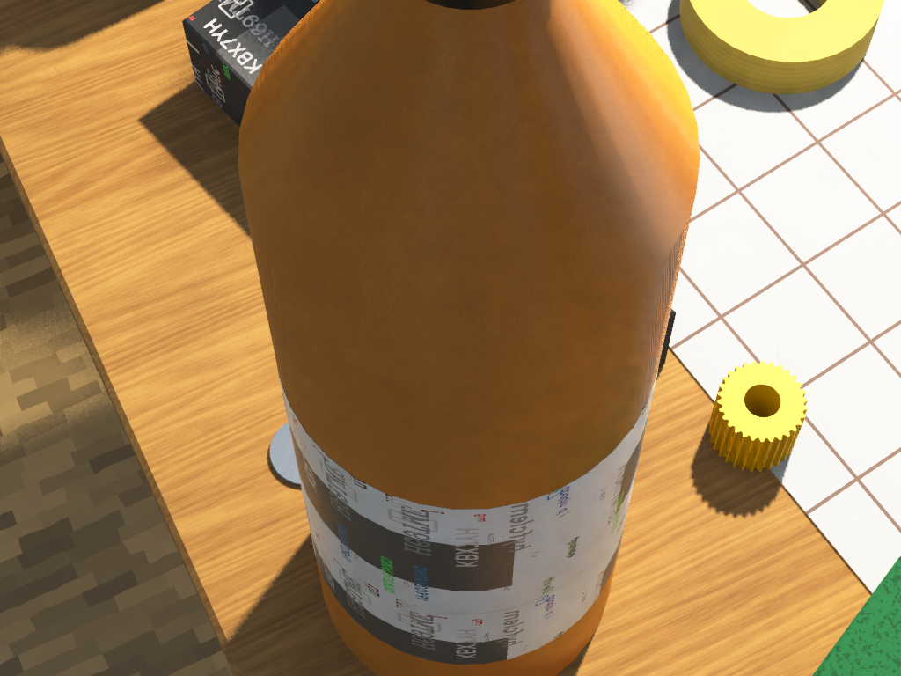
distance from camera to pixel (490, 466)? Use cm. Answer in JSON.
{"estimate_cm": 38.5}

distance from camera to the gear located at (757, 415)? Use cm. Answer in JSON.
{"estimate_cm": 58.4}

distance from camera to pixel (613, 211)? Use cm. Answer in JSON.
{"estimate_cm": 33.1}

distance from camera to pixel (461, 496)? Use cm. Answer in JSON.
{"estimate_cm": 40.0}

